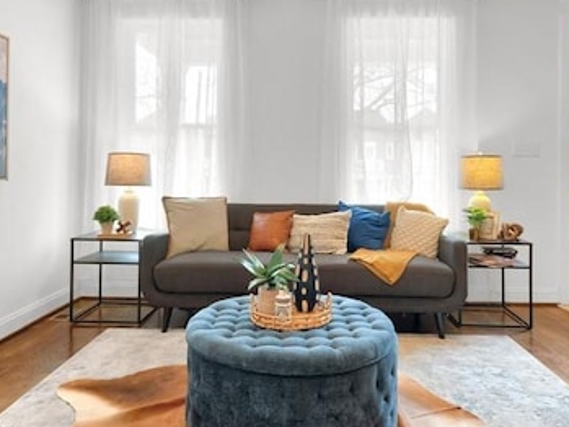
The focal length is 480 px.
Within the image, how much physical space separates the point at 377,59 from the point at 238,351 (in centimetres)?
315

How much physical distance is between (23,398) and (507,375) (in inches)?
99.3

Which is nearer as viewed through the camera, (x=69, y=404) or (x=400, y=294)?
(x=69, y=404)

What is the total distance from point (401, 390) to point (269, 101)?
2.70 meters

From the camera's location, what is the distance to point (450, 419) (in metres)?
2.23

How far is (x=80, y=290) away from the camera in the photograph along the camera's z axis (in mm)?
4419

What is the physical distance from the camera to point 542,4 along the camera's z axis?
13.4ft

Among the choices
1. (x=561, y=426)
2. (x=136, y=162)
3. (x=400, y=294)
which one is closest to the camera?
(x=561, y=426)

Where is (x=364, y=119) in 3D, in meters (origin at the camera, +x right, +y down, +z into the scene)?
(0.71, -0.84, 4.20)

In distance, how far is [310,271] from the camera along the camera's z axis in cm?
209

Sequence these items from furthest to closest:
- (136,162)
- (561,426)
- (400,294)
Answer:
(136,162), (400,294), (561,426)

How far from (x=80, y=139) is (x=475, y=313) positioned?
12.3 feet

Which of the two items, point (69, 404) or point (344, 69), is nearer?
point (69, 404)

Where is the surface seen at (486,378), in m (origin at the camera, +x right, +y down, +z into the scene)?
(1.10, 0.89, 2.68)

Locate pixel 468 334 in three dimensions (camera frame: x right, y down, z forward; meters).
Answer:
(1.29, 0.83, 3.43)

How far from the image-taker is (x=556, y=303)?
4.27 meters

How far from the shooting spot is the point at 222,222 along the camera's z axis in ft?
12.7

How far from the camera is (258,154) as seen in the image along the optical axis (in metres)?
4.34

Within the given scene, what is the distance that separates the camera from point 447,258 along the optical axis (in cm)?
338

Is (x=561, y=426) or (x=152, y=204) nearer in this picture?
(x=561, y=426)

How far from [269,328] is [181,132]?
8.79 feet

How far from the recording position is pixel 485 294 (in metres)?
4.27

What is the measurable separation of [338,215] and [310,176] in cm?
64
